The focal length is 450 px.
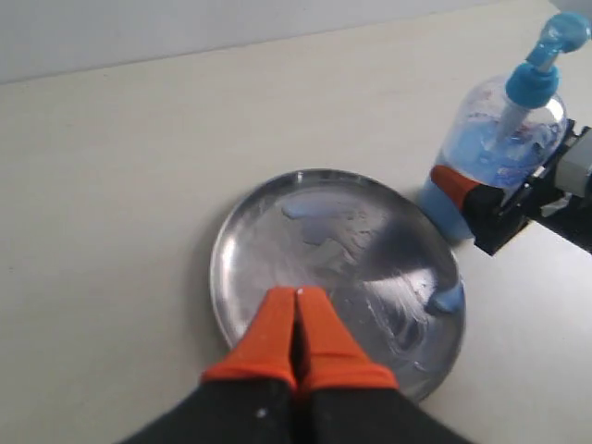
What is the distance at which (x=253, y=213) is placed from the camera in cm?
48.0

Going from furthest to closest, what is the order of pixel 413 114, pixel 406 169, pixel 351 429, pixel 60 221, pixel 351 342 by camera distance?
pixel 413 114 → pixel 406 169 → pixel 60 221 → pixel 351 342 → pixel 351 429

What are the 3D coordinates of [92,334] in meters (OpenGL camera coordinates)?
(-0.171, -0.113, -0.389)

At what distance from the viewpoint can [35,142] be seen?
0.48 m

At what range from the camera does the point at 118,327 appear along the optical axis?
39.6 cm

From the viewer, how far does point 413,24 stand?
29.11 inches

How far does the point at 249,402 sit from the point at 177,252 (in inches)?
15.43

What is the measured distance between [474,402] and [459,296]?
9.8cm

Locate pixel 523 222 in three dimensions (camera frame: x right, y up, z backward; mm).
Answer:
(203, -19, -408)

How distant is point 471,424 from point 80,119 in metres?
0.50

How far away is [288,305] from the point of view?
0.337ft

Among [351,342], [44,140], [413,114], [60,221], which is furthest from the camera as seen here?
[413,114]

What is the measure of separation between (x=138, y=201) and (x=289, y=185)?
0.523 ft

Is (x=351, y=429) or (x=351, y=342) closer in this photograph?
(x=351, y=429)

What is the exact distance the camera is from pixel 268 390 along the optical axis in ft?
0.23

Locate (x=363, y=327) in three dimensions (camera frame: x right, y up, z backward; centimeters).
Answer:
(6.7, -12.2, -44.0)

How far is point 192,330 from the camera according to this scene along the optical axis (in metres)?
0.41

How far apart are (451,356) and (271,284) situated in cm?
18.3

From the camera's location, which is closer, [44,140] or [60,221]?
[60,221]

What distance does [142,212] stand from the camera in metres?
0.46

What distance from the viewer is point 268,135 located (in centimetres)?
55.1

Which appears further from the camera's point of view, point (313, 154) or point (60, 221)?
point (313, 154)

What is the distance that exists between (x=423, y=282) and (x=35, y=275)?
37.2cm
